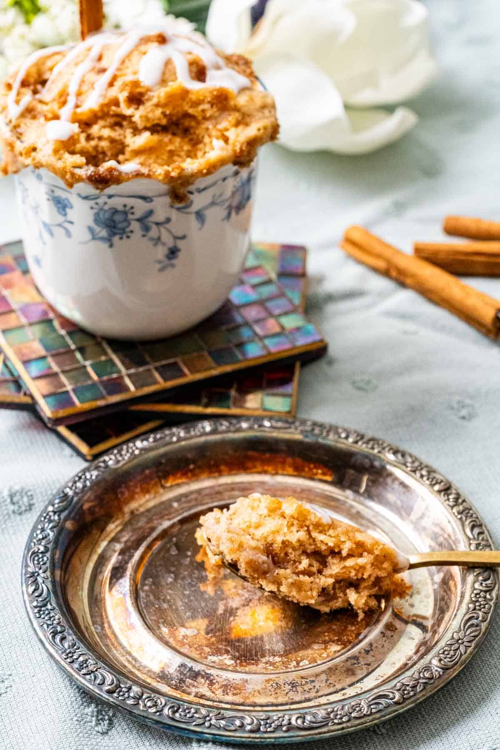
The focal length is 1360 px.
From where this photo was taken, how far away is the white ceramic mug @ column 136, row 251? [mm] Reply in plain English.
The range from the camera to the white ceramic mug @ column 136, row 251 is 487 millimetres.
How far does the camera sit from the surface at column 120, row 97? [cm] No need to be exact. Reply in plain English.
The surface at column 120, row 97 is at a depth of 48 centimetres.
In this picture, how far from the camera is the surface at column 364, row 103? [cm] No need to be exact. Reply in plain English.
From where the picture was taken, the surface at column 364, row 103 is about 69 centimetres away.
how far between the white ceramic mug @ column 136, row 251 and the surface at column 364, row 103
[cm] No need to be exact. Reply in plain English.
The real-world distance between the white ceramic mug @ column 136, row 251 and the surface at column 364, row 103 is approximately 24 centimetres.
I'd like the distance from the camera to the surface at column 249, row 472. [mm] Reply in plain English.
The range from the camera to the surface at column 249, row 472 is 472 millimetres.
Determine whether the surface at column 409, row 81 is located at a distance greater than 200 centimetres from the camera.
No
